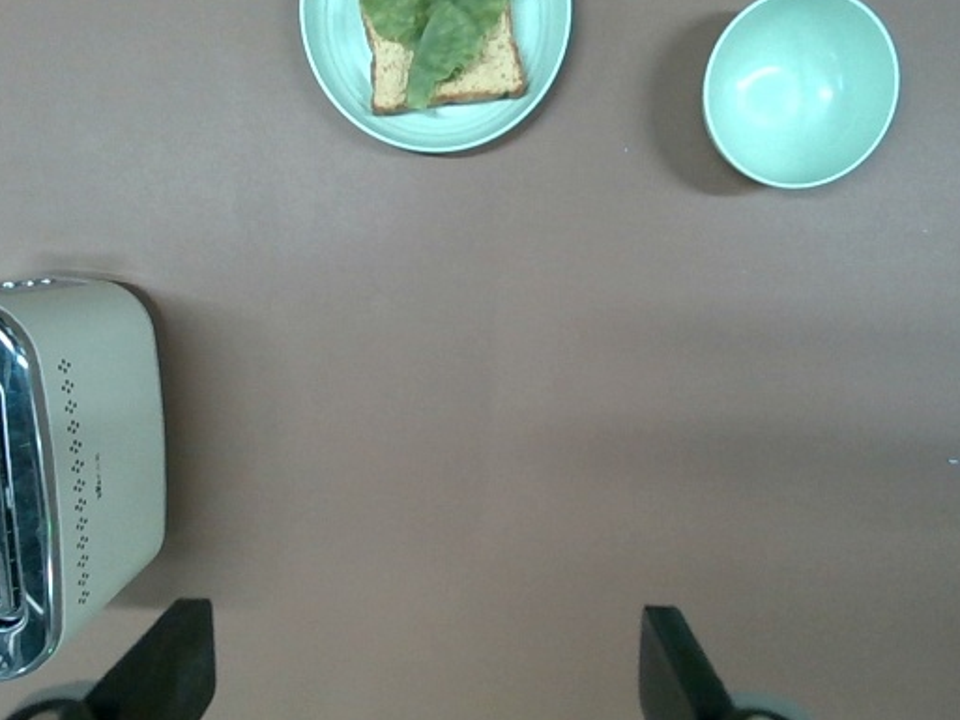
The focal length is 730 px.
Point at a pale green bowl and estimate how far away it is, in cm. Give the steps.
Position in the image: (801, 73)
Edges: (704, 86), (897, 86)
Size in the image = 897 - 704 = 193 px
True size: about 13.1 cm
Depth = focal length * true size / size in the image = 730 * 13.1 / 193 = 49.5 cm
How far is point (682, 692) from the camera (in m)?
0.12
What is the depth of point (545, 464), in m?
0.61
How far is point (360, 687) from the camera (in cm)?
65.3
